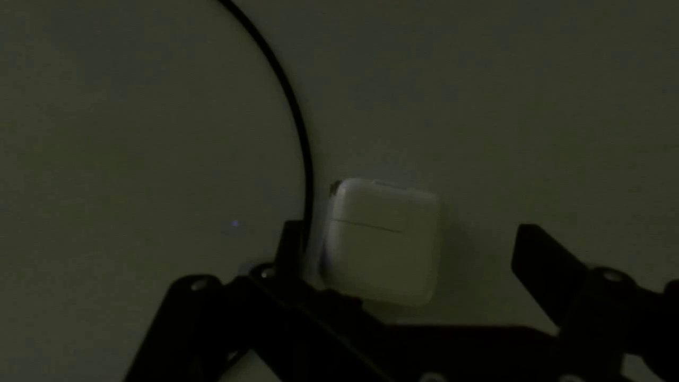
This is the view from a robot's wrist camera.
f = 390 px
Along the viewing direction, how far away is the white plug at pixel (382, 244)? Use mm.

Around 151 millimeters.

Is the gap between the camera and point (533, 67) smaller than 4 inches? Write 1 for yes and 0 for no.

0

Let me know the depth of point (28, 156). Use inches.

Estimated at 6 inches.

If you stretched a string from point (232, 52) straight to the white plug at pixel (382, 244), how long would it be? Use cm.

That's roughly 11 centimeters.

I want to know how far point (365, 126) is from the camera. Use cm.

That's 19 centimeters.

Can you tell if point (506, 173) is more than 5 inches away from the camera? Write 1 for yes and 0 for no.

1

